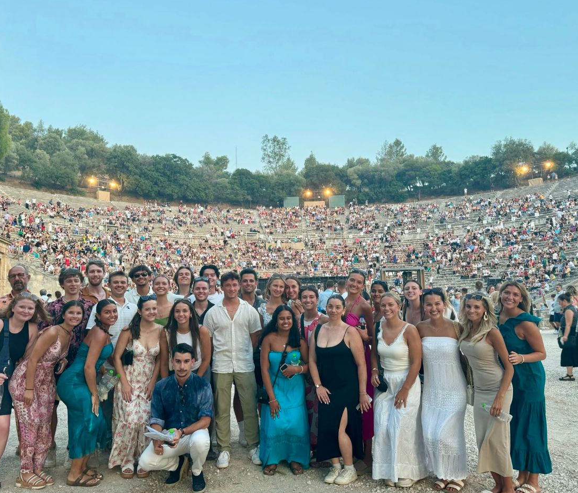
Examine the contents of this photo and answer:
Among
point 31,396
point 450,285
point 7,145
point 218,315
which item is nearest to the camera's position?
point 31,396

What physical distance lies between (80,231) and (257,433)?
2900 centimetres

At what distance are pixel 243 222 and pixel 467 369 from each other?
37.7 m

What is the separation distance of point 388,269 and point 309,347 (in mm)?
14225

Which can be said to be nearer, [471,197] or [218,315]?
[218,315]

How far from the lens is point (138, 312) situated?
153 inches

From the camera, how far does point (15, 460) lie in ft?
13.5

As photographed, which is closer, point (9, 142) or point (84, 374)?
point (84, 374)

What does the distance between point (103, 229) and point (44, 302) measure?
29741 mm

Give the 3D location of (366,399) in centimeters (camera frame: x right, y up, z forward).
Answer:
(62, -124, 376)

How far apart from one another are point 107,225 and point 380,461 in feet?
106

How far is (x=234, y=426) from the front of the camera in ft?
17.2

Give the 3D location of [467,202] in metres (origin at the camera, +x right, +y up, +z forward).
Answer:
(15.45, 3.84, 40.93)

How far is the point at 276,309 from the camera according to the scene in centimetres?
400

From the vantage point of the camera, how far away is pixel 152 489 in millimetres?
3536

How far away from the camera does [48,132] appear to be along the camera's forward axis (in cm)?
5774

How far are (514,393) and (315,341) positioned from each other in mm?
1536

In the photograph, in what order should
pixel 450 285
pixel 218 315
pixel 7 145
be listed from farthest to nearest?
pixel 7 145 → pixel 450 285 → pixel 218 315

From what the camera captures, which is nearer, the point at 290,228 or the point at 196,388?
the point at 196,388

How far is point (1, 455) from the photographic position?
11.7 ft

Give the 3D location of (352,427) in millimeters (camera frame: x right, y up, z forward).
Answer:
(520, -1485, 3811)

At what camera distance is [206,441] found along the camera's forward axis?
3526mm

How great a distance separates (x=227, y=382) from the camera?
414 centimetres
